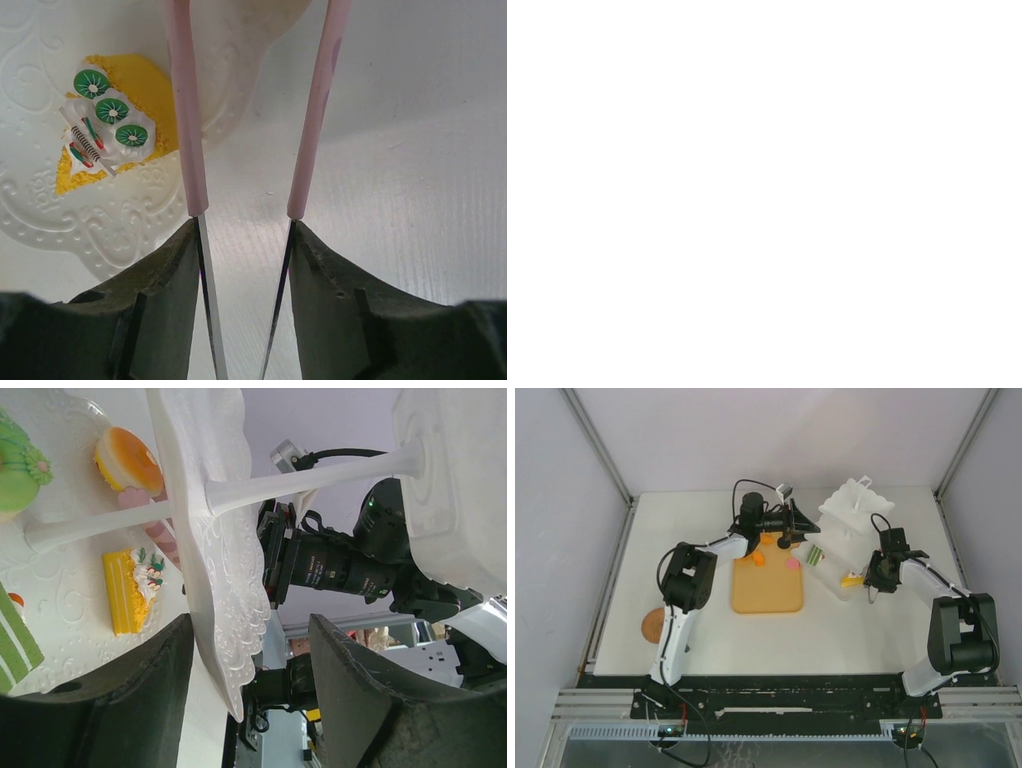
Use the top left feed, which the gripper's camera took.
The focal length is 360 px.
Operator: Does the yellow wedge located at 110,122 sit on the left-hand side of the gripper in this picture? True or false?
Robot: True
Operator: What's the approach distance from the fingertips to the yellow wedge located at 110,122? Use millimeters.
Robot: 35mm
